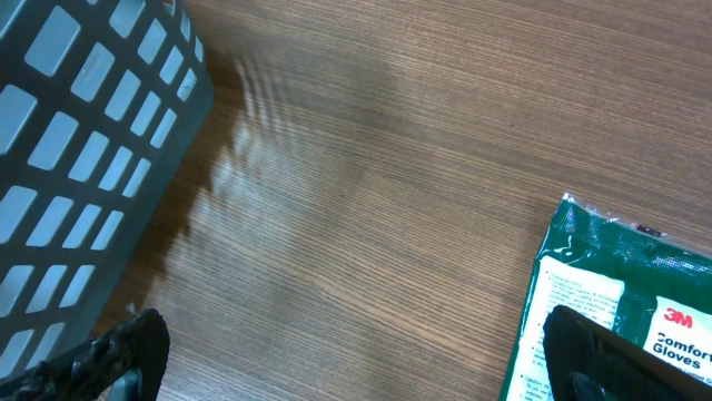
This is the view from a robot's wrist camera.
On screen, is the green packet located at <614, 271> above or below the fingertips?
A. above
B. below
A. above
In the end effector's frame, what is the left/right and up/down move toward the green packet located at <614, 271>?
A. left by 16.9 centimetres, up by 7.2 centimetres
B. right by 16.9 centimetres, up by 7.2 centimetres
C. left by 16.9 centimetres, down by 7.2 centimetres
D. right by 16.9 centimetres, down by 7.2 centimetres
D. right by 16.9 centimetres, down by 7.2 centimetres
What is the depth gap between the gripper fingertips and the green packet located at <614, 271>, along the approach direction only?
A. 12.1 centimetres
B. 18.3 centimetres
A. 12.1 centimetres
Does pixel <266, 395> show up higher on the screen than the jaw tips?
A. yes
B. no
B. no
